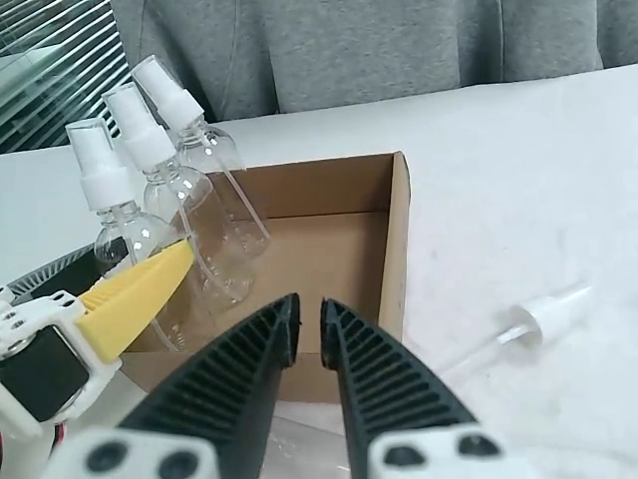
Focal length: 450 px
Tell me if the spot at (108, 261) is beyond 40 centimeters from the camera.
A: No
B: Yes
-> A: No
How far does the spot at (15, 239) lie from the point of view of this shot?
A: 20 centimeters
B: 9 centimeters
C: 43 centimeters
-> C: 43 centimeters
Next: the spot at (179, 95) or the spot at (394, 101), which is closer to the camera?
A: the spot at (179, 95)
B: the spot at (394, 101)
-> A: the spot at (179, 95)
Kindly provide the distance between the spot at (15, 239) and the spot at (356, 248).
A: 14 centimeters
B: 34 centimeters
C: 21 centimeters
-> B: 34 centimeters
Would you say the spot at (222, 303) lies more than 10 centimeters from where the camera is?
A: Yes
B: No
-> A: Yes
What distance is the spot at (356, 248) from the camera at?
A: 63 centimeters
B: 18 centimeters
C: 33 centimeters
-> C: 33 centimeters
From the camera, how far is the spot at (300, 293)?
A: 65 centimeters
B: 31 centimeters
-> B: 31 centimeters
